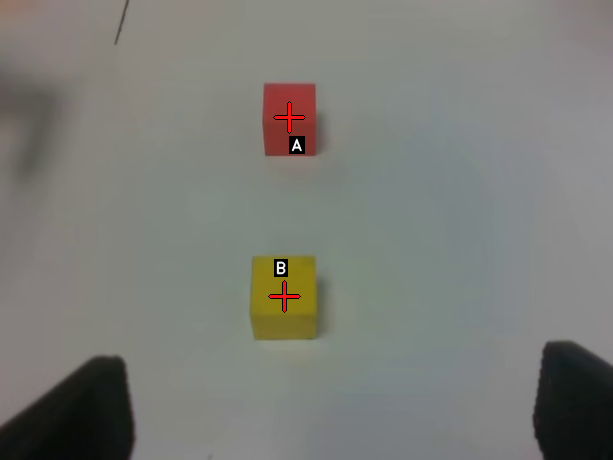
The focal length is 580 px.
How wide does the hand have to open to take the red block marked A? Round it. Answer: Probably around 0.04 meters.
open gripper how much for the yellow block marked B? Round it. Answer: Something like 0.04 meters.
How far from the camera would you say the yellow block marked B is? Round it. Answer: The depth is 0.35 meters.
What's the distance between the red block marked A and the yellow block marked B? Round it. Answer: approx 0.15 meters
